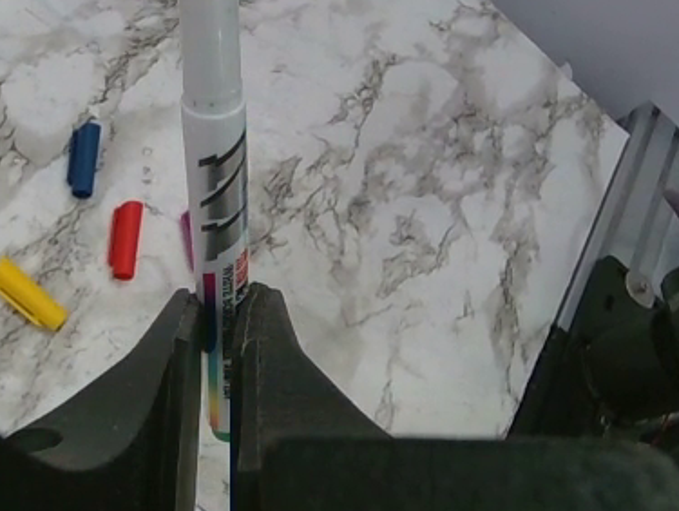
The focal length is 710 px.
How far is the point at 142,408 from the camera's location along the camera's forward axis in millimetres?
84

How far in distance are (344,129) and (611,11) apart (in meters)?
0.316

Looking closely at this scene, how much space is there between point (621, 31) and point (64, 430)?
0.677 m

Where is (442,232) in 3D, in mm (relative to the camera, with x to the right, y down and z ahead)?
(68, -16, 489)

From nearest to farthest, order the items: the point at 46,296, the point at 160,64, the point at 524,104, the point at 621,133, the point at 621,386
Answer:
1. the point at 46,296
2. the point at 160,64
3. the point at 621,386
4. the point at 524,104
5. the point at 621,133

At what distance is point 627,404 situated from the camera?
0.473 meters

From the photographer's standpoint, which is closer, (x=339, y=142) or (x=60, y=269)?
(x=60, y=269)

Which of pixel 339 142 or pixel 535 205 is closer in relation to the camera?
pixel 339 142

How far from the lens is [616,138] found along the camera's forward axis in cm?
65.2

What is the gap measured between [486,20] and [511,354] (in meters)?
0.302

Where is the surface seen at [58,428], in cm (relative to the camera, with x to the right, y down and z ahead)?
(-3.1, 1.9, 7.6)

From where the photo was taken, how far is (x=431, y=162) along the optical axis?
0.511 m

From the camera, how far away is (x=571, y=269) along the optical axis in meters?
0.545

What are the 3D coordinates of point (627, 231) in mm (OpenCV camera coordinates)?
(229, -20, 597)

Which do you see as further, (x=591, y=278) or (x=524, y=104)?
(x=524, y=104)

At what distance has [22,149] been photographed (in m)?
0.349

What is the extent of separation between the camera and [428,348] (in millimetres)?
443

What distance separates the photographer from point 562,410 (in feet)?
1.554

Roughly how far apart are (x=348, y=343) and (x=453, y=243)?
0.120 meters

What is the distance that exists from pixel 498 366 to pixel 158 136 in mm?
256

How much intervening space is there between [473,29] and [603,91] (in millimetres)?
168

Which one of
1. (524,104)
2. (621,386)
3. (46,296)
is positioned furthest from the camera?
(524,104)

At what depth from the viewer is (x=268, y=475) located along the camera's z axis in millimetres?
33
